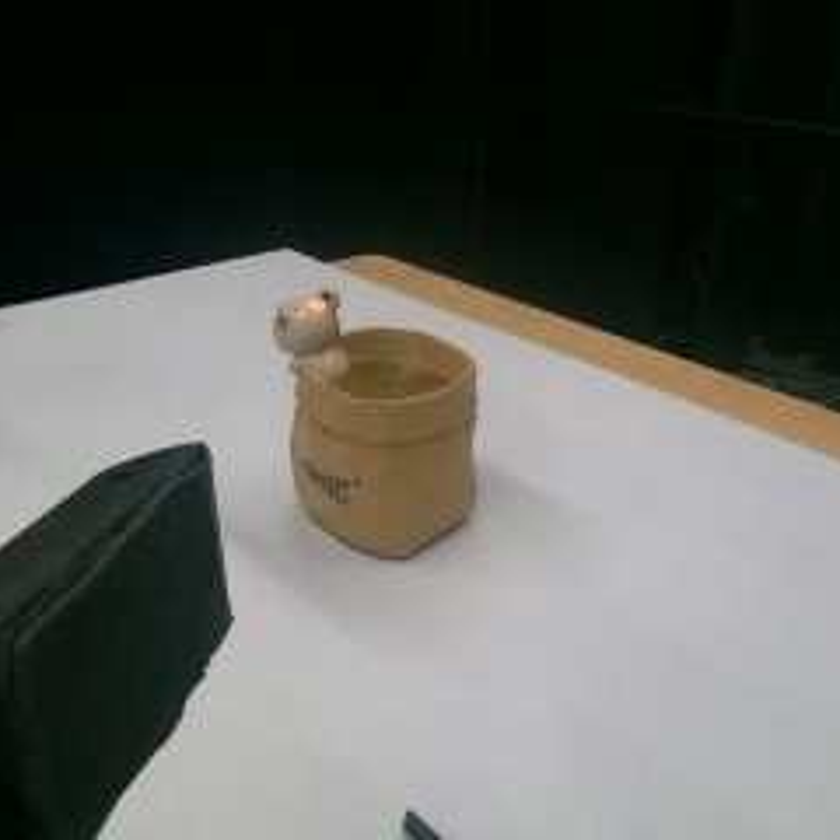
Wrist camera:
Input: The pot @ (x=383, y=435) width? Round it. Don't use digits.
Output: Three inches
